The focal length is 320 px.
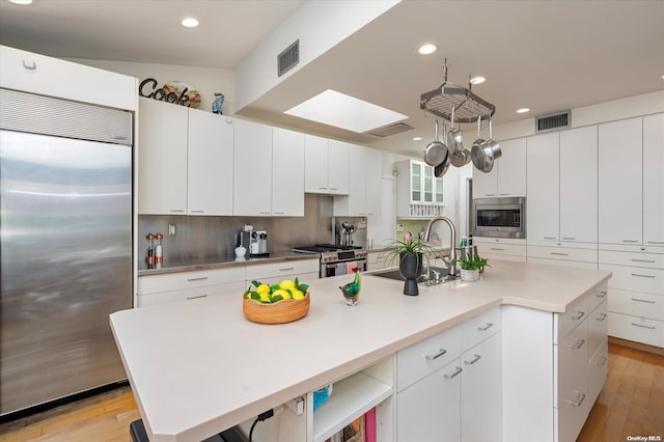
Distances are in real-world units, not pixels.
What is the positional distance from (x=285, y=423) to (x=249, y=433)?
0.25 metres

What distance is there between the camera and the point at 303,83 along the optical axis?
2.76 meters

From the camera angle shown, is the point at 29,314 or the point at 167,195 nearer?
the point at 29,314

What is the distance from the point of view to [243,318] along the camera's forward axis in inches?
53.3

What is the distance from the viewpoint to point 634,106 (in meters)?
3.30

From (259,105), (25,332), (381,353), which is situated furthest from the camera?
(259,105)

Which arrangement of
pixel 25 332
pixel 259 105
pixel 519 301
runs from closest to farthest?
pixel 519 301, pixel 25 332, pixel 259 105

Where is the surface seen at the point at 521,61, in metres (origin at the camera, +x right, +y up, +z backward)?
(1.48, 1.25, -2.50)

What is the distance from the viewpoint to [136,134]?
2424 millimetres

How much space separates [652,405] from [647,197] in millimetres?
2044

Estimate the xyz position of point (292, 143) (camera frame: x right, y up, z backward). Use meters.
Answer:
(-0.46, 0.89, -3.69)

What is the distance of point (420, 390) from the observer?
1.22 meters

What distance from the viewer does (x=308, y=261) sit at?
3.52 m

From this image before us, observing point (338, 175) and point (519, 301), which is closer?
point (519, 301)

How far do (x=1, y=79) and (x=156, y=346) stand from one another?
2.09 metres

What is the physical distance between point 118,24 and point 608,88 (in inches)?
170

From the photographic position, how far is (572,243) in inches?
147

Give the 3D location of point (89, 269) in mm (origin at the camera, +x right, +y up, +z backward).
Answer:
(-1685, -336, -2221)

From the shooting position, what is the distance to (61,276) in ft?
6.98

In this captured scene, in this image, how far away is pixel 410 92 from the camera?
3.07m

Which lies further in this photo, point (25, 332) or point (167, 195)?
point (167, 195)

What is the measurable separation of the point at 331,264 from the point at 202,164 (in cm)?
173

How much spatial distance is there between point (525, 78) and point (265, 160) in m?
2.58
